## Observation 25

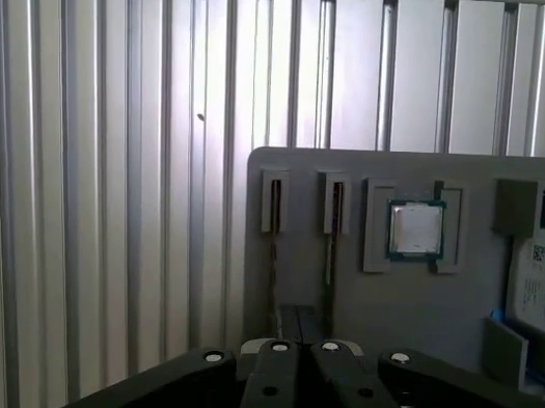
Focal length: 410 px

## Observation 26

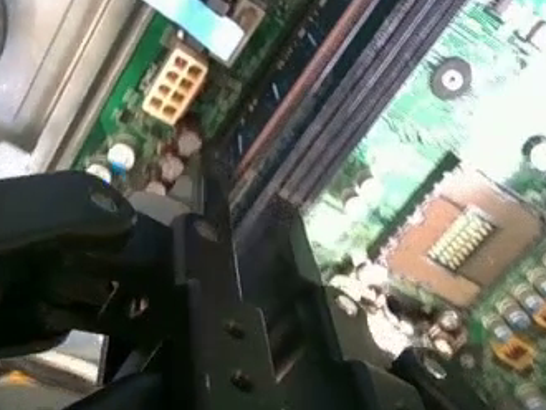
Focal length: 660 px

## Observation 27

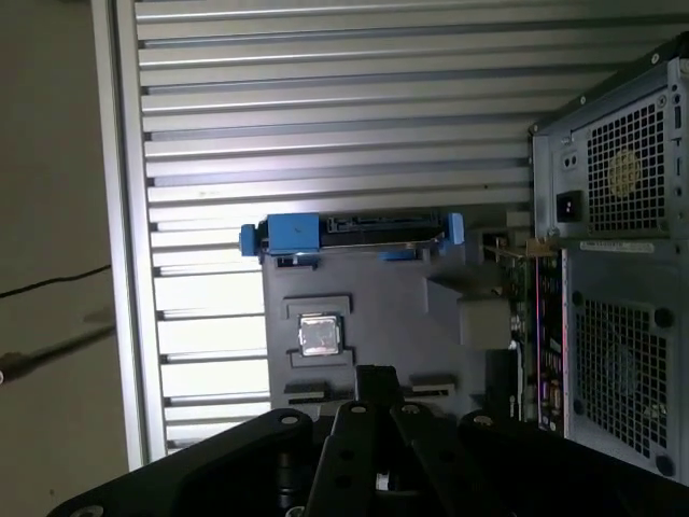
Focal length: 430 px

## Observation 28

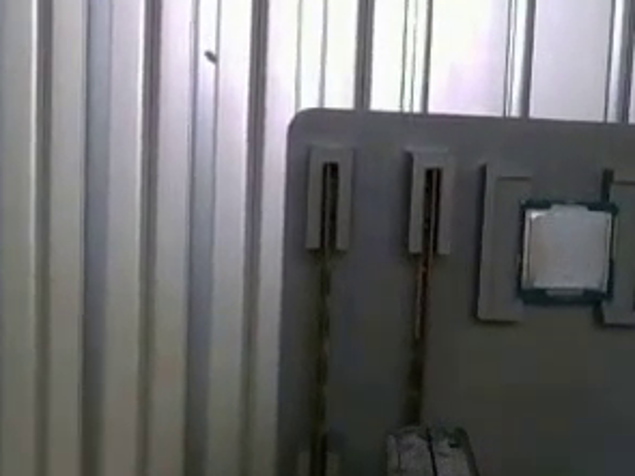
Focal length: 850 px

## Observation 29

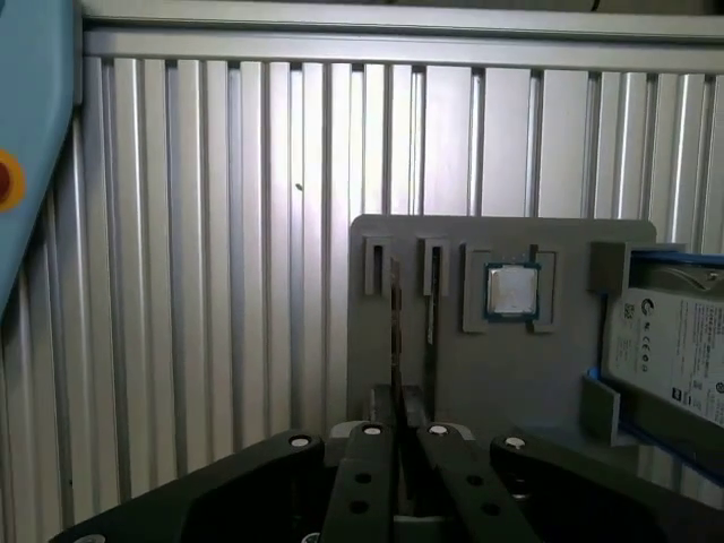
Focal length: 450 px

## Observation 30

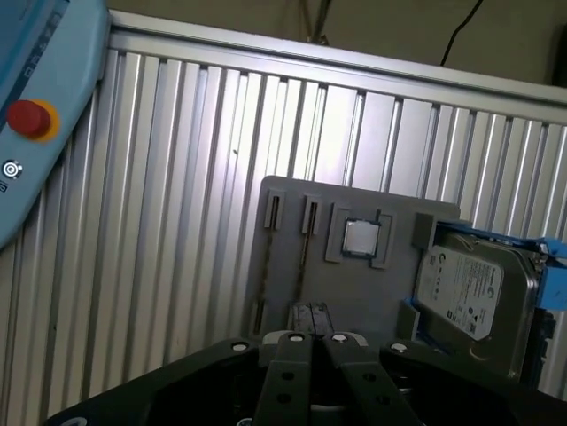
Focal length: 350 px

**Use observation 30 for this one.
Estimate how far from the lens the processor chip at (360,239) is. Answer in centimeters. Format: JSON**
{"estimate_cm": 34.4}

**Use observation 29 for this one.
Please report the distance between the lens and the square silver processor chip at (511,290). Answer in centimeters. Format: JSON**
{"estimate_cm": 28.4}

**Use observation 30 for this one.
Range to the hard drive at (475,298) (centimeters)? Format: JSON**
{"estimate_cm": 26.3}

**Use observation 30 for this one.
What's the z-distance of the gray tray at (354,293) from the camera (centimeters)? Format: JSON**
{"estimate_cm": 36.0}

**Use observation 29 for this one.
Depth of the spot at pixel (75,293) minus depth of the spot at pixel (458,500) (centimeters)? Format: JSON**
{"estimate_cm": 21.2}

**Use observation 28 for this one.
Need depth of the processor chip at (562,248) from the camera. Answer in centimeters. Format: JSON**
{"estimate_cm": 30.8}

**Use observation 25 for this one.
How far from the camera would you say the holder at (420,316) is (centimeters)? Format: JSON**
{"estimate_cm": 26.9}

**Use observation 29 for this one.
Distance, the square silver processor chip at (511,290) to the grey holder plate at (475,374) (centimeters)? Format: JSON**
{"estimate_cm": 6.3}

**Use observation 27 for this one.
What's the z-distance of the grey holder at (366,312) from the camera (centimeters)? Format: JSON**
{"estimate_cm": 37.2}

